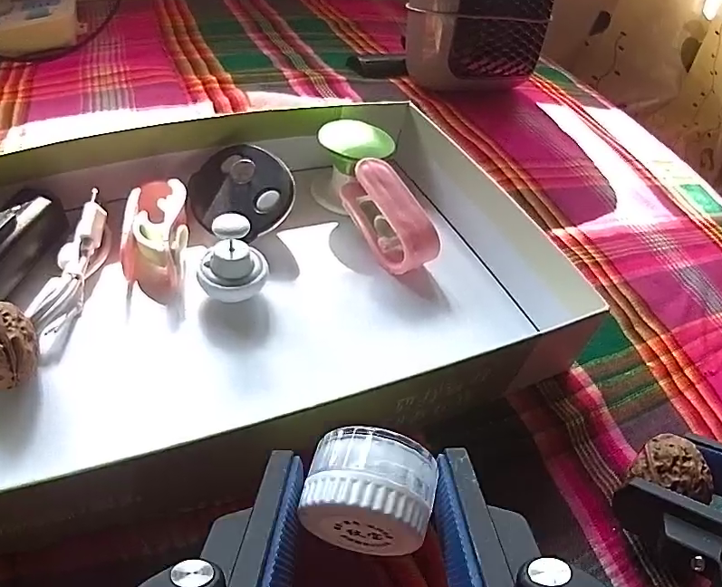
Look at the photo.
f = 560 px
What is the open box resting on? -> The open box is resting on a brightly coloured plaid cloth.
Please tell me the depth of the white ribbed lid @ [366, 503] as seen from the camera. [m] Answer in JSON. -> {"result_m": 0.100}
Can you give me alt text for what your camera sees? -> A gripper holds a small clear container with a white ribbed lid in front of a shallow open box of assorted small items on a plaid cloth.
How far into the scene is the black disc @ [240, 181], counting from the camera (m)? Answer in JSON. -> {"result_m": 0.215}
Where along the depth axis is the pink case @ [398, 227], counting from the camera (m)? Answer in JSON. -> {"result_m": 0.214}
Compute the norm of the vector from the open box @ [547, 333] to the black disc @ [240, 181]. [m] Answer in JSON. -> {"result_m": 0.129}
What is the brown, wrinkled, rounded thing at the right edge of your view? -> It is a walnut.
